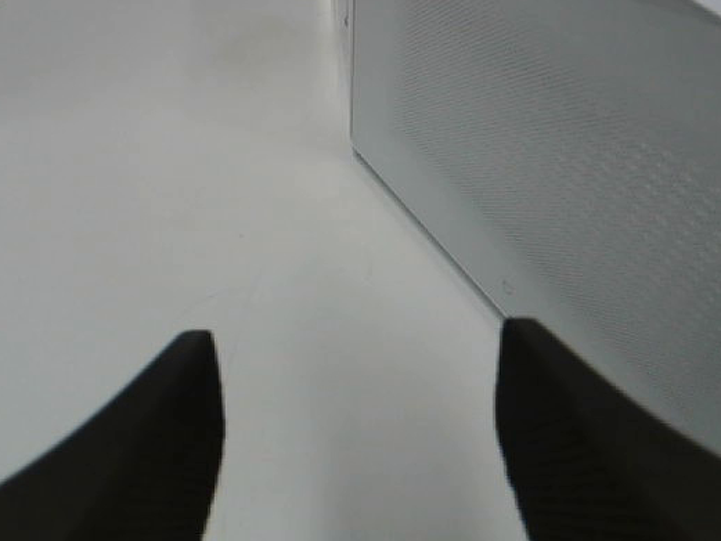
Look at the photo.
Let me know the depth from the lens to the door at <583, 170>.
Approx. 31.0 cm
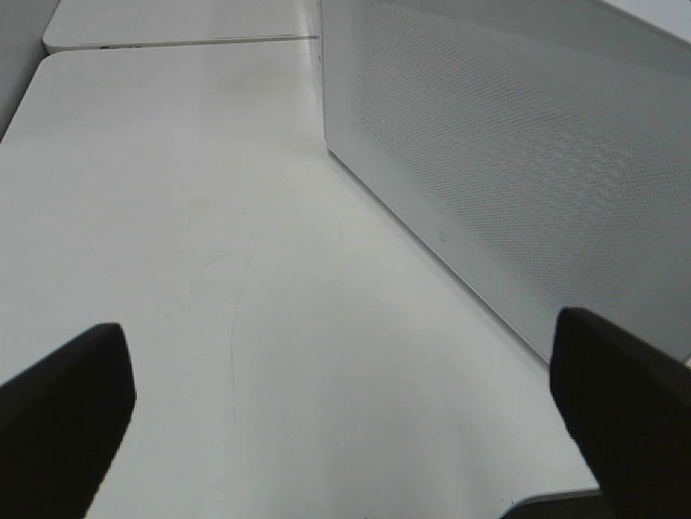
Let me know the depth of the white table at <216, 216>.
Approx. 49.3 cm
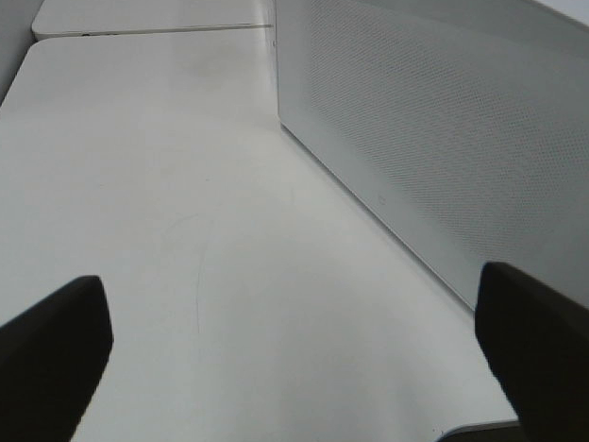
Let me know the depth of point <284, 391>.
Approx. 35.7 cm
